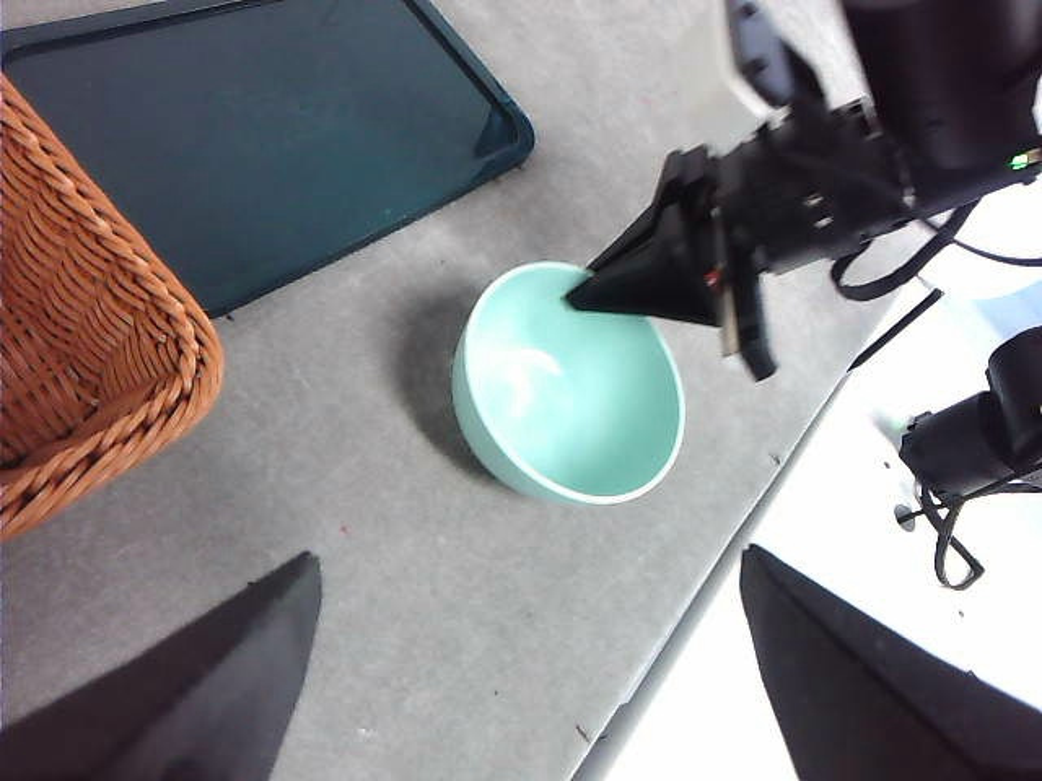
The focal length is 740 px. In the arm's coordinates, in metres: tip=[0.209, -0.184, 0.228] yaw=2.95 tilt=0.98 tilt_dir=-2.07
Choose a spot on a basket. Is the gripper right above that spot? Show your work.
Basket: pixel (109, 350)
Where the gripper would land: (316, 731)
Gap right in the picture ~ -0.102 m
Gap up in the picture ~ 0.122 m
Picture right, in the arm's axes = (cos(yaw), sin(yaw)) = (cos(2.95), sin(2.95)) = (-0.982, 0.190)
Picture up, in the arm's axes = (-sin(yaw), cos(yaw)) = (-0.190, -0.982)
Move = gap right * picture right + gap up * picture up = -0.102 * (-0.982, 0.190) + 0.122 * (-0.190, -0.982) = (0.077, -0.139) m
Goal = tip + move = (0.209, -0.184) + (0.077, -0.139) = (0.286, -0.323) m
Length of the move = sqrt(0.077**2 + (-0.139)**2) = 0.159 m
Lined up (within 0.02 m)? 0.159 >= 0.02, so no
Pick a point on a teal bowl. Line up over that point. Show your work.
Teal bowl: pixel (565, 394)
Where the gripper would land: (316, 731)
Gap right in the picture ~ 0.106 m
Gap up in the picture ~ 0.170 m
Picture right, in the arm's axes = (cos(yaw), sin(yaw)) = (cos(2.95), sin(2.95)) = (-0.982, 0.190)
Picture up, in the arm's axes = (-sin(yaw), cos(yaw)) = (-0.190, -0.982)
Move = gap right * picture right + gap up * picture up = 0.106 * (-0.982, 0.190) + 0.170 * (-0.190, -0.982) = (-0.136, -0.147) m
Goal = tip + move = (0.209, -0.184) + (-0.136, -0.147) = (0.073, -0.331) m
Length of the move = sqrt((-0.136)**2 + (-0.147)**2) = 0.200 m
Already lined up (within 0.02 m)? 0.200 >= 0.02, so no
